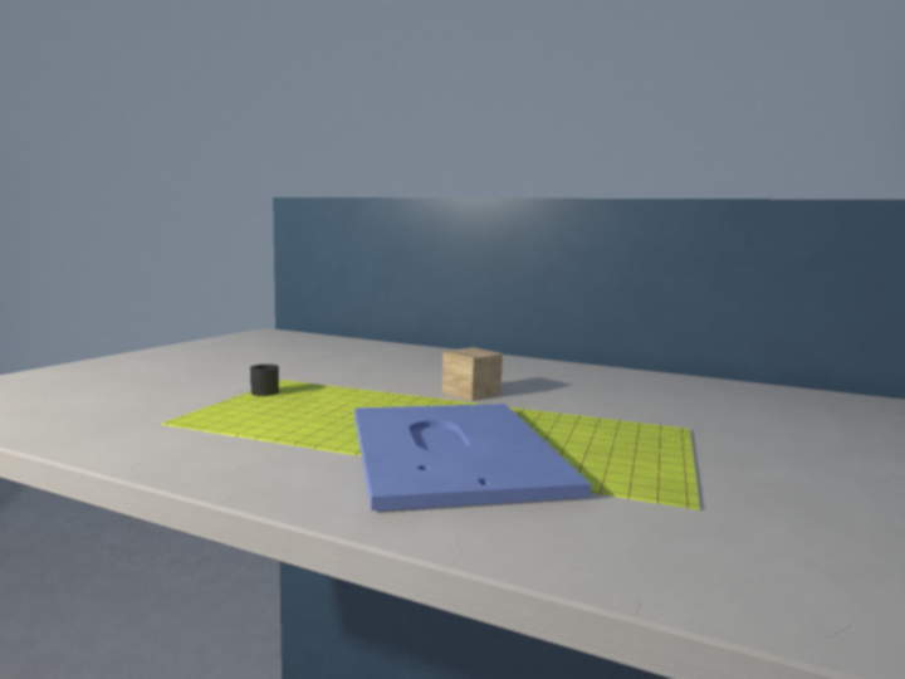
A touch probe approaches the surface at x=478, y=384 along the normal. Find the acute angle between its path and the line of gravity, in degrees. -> 90
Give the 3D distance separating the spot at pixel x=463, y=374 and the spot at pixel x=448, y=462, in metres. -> 0.24
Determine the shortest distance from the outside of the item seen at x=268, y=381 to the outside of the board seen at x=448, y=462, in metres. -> 0.13
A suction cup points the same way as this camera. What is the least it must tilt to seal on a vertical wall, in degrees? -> 10
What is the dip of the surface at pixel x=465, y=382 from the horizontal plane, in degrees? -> 90
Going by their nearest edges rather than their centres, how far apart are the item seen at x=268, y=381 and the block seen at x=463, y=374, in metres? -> 0.19
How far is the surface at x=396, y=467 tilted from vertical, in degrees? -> 90
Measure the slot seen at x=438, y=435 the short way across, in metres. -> 0.05
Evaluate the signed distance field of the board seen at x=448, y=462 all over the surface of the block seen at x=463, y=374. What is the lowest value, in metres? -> 0.06
